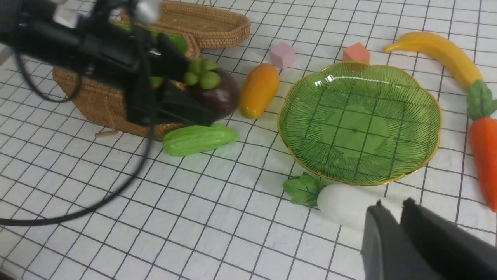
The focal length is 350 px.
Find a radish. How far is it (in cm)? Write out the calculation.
Position in the image: (342, 200)
Opposite edges: (335, 221), (348, 184)
Span in pixels = sqrt((348 - 335)**2 + (221 - 184)**2) = 39 px
Actual span ~ 5.4 cm
Distance = focal length * actual span / span in pixels = 350 * 5.4 / 39 = 48.5 cm
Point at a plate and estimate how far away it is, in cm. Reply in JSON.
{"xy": [359, 118], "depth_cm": 61.0}
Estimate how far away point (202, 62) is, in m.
0.39
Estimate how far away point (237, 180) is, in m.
0.58
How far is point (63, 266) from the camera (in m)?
0.55
